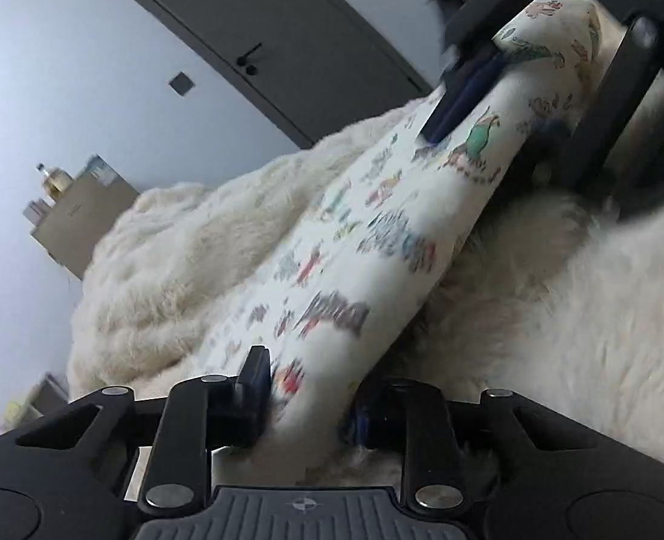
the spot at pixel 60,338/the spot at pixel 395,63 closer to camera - The spot at pixel 60,338
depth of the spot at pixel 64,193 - 1.34 metres
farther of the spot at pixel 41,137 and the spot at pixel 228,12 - The spot at pixel 228,12
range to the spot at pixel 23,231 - 1.66 metres
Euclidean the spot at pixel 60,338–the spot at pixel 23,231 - 0.51 metres
